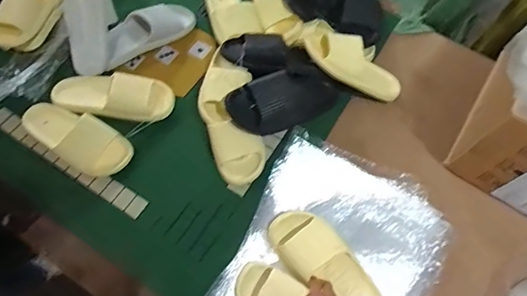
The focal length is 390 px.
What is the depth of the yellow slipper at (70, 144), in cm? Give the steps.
Edge pixels: (30, 106), (123, 168)
Physical span across the view ≈ 22.8 cm
Span in the image = √((123 - 30)² + (168 - 106)²) = 112 px
Depth = focal length × physical span / span in the image = 390 × 22.8 / 112 = 79.4 cm
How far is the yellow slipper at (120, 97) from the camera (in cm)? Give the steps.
Edge pixels: (53, 86), (174, 104)
Physical span across the view ≈ 26.5 cm
Span in the image = √((174 - 53)² + (104 - 86)²) = 122 px
Depth = focal length × physical span / span in the image = 390 × 26.5 / 122 = 84.7 cm
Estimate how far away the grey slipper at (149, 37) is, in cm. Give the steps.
Edge pixels: (107, 53), (194, 13)
Physical span across the view ≈ 22.7 cm
Span in the image = √((194 - 107)² + (53 - 13)²) = 96 px
Depth = focal length × physical span / span in the image = 390 × 22.7 / 96 = 92.2 cm
